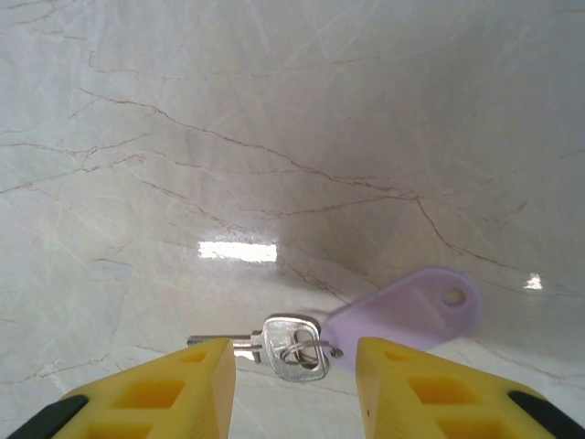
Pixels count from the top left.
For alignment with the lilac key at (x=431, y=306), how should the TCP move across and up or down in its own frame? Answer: 38 mm to the right and 8 mm up
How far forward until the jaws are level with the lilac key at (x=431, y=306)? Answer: Approximately 11 mm
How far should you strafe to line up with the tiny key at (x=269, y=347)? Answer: 8 mm to the left
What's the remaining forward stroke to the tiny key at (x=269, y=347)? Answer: Approximately 22 mm
